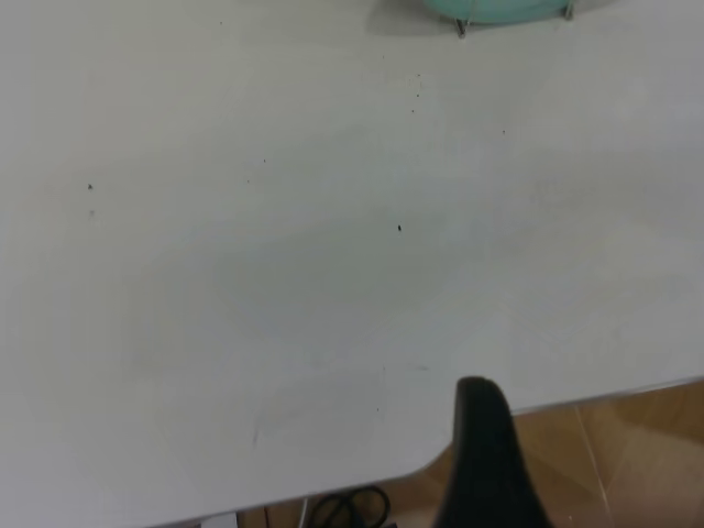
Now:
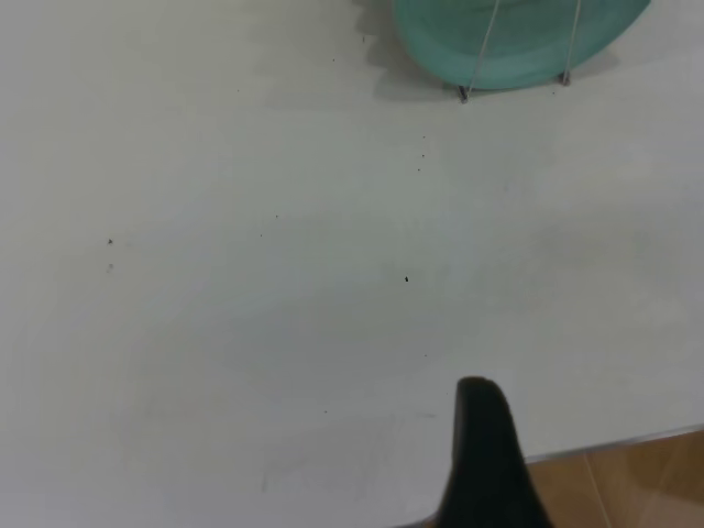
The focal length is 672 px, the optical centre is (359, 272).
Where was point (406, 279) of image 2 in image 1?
[399, 228]
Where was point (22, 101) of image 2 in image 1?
out of view
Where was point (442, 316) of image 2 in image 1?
[436, 266]
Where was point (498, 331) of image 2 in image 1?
[493, 281]
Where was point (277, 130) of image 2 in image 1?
[264, 66]
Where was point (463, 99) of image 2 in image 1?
[461, 34]
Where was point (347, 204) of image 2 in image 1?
[338, 147]
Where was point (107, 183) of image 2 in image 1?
[84, 122]
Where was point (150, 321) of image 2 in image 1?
[134, 270]
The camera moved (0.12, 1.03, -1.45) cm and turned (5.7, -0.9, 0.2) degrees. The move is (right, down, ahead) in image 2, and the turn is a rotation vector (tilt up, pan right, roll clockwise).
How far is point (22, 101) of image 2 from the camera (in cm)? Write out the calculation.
Same point in image 1: out of view, so can't triangulate
Depth by eye: about 55.4 cm
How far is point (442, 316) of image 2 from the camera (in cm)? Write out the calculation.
Same point in image 1: (436, 266)
Lens distortion: small
Without the rotation = (436, 266) rotated by (-5.7, 0.9, -0.2) degrees = (447, 333)
Disparity in y = 333 - 316 = 17 px
Pixels from centre = 333 - 272 = 61 px
Depth = (focal length * move down - pixels from centre * move ahead) / disparity = (672 * 1.03 - 61 * (-1.45)) / 17 = (692.16 - (-88.45)) / 17 = 780.61 / 17 = 45.9 cm
